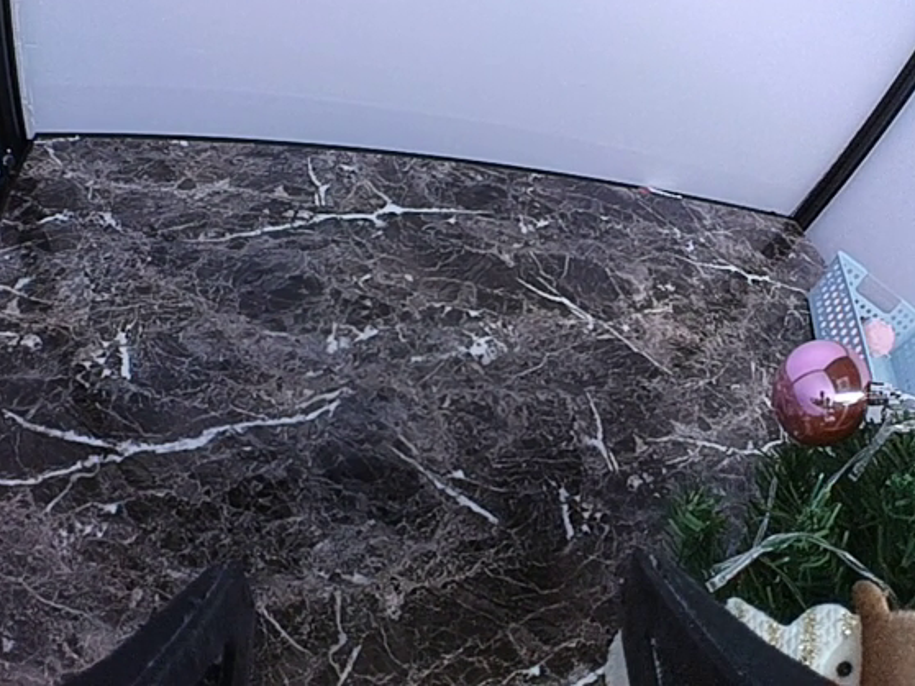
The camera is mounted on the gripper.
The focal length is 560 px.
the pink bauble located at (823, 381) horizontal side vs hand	right
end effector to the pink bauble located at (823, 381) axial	100 mm
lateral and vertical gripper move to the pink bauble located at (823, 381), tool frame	right by 164 mm, down by 24 mm
